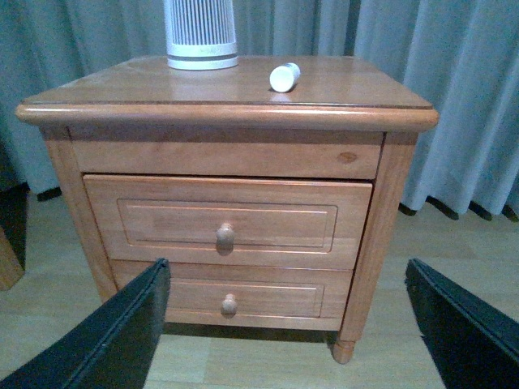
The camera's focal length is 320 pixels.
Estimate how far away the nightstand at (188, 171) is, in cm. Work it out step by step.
Physical size ≈ 46.3 cm
Edges: (44, 137), (393, 221)
Apparent size = √((393 − 44)² + (221 − 137)²) = 359 px
Depth = focal length × physical size ÷ apparent size = 320 × 46.3 ÷ 359 = 41.3 cm
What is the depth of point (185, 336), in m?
0.676
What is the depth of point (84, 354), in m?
0.062
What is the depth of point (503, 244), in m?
0.936
